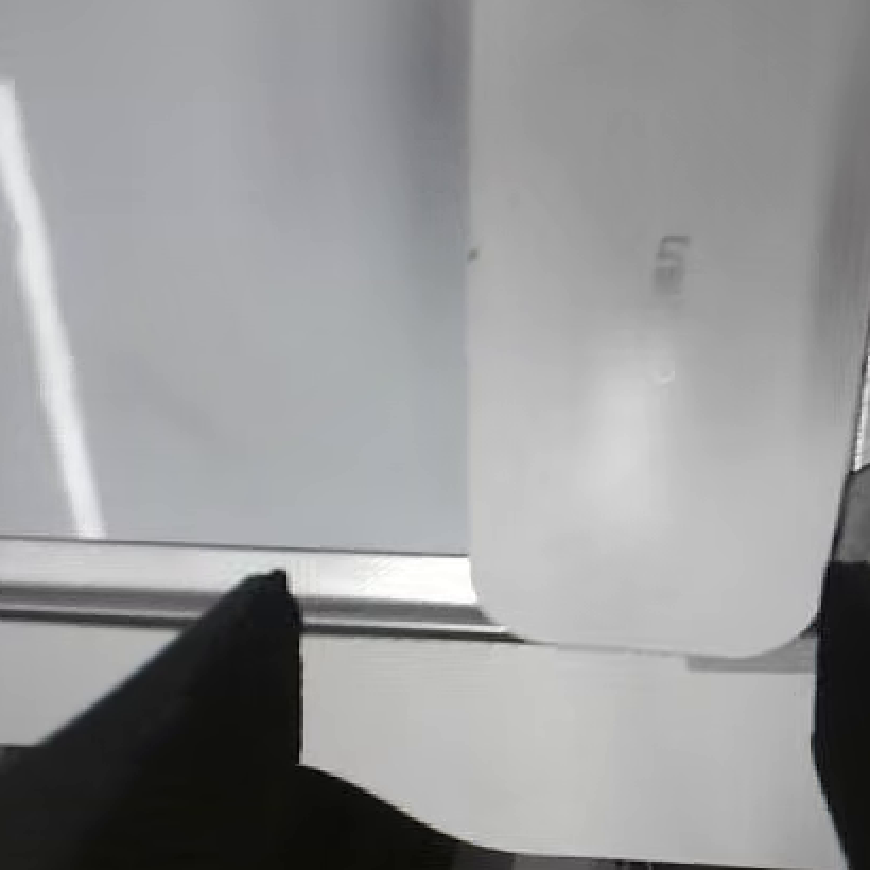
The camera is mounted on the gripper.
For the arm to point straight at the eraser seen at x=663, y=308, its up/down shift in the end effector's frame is 0.9 in up.
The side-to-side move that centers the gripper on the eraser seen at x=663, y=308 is 0.7 in to the right.
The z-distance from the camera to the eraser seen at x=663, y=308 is 6.3 in.
